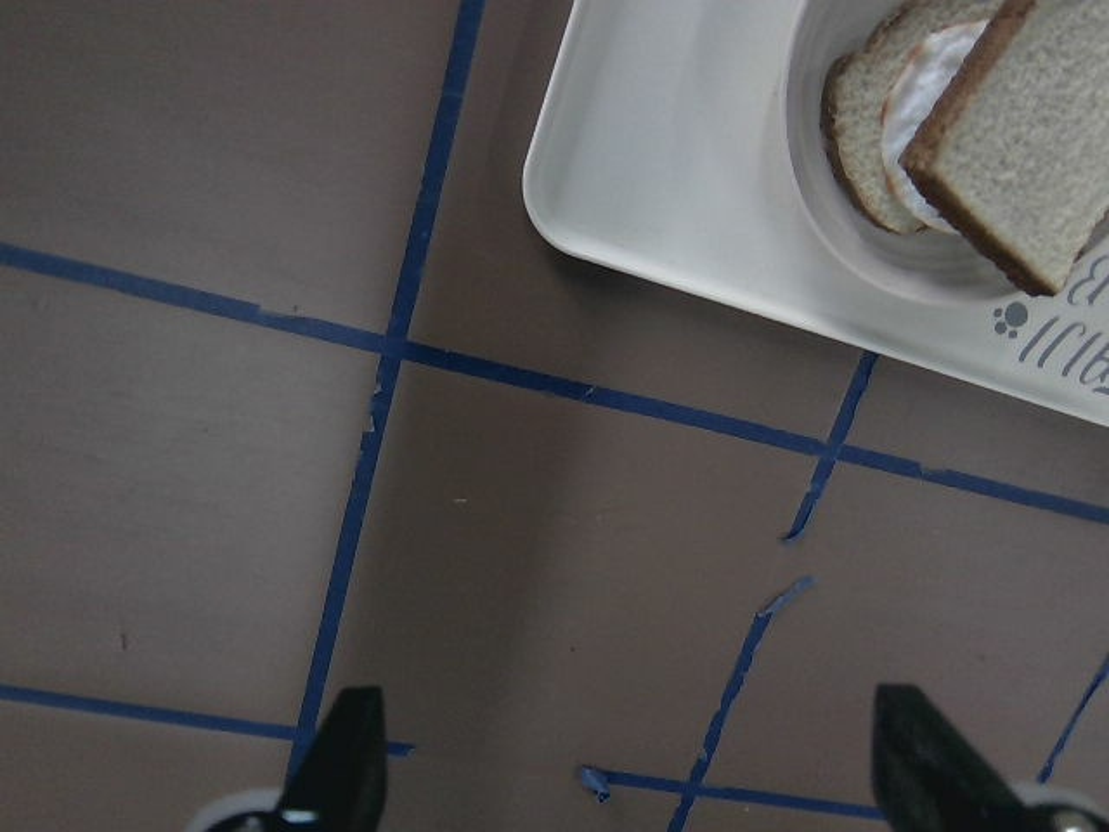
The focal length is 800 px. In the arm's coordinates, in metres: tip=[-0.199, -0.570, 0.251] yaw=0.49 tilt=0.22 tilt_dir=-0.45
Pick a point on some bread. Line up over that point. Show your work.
Bread: pixel (1007, 155)
Spot straight below the gripper: (520, 391)
Gap right in the picture ≈ 0.211 m
Gap up in the picture ≈ 0.109 m
Picture right, in the arm's axes = (cos(yaw), sin(yaw)) = (cos(0.49), sin(0.49)) = (0.882, 0.471)
Picture up, in the arm's axes = (-sin(yaw), cos(yaw)) = (-0.471, 0.882)
Move = gap right * picture right + gap up * picture up = 0.211 * (0.882, 0.471) + 0.109 * (-0.471, 0.882) = (0.135, 0.196) m
Goal = tip + move = (-0.199, -0.570) + (0.135, 0.196) = (-0.064, -0.374) m
Distance to move = sqrt(0.135^2 + 0.196^2) = 0.238 m
Lined up before moving (within 0.02 m)? 0.238 >= 0.02, so no
